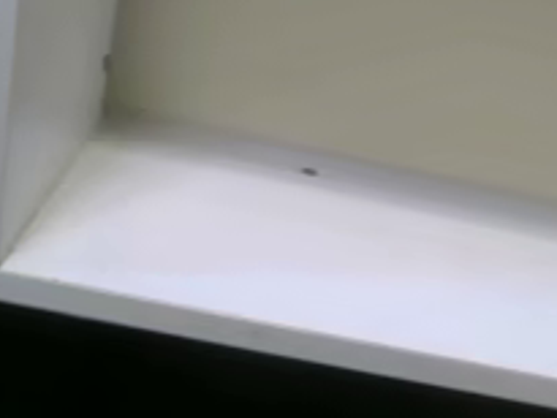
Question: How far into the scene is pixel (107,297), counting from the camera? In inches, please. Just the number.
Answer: 11.4

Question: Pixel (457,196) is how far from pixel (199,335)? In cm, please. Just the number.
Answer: 22.1

